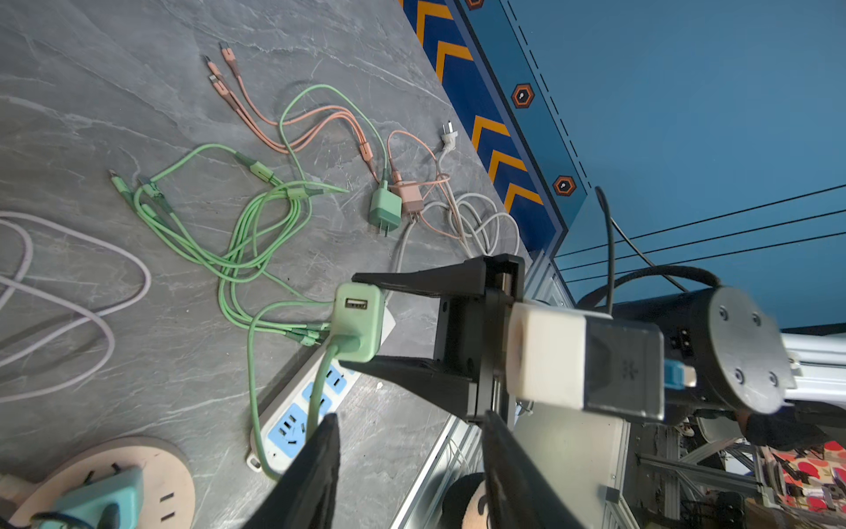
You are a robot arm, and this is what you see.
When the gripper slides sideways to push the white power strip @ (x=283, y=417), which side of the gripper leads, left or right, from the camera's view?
left
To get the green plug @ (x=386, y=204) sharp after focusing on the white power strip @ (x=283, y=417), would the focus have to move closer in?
no
